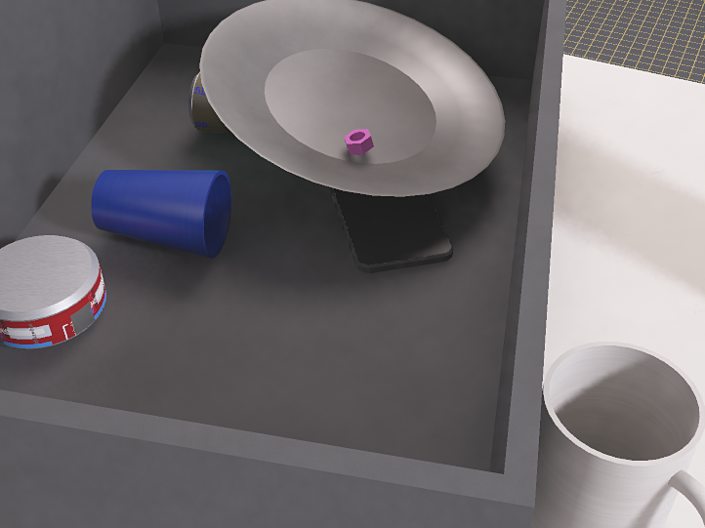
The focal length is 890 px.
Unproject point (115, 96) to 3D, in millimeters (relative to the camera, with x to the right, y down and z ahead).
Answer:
(-219, -155, 824)

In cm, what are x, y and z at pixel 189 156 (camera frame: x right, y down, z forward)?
(-14.0, -9.3, 76.8)

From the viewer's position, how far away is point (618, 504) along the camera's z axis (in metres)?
0.440

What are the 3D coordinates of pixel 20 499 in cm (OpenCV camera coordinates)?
(-14.6, 10.3, 39.4)

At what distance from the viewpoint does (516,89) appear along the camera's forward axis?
848 millimetres

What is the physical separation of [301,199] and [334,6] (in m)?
0.188

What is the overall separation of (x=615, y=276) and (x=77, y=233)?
0.410 m

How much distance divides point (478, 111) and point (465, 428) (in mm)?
295

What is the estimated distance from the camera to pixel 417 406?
565mm

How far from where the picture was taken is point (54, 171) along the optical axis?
2.397 feet

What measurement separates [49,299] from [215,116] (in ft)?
0.778

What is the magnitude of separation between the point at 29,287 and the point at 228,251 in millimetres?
148

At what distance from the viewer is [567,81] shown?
86.3 centimetres

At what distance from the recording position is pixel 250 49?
2.390 ft

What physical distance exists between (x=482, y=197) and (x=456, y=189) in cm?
2.3

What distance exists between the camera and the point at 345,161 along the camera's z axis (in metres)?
0.675

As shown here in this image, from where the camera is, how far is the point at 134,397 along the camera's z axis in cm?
57.1

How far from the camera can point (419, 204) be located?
0.704 m
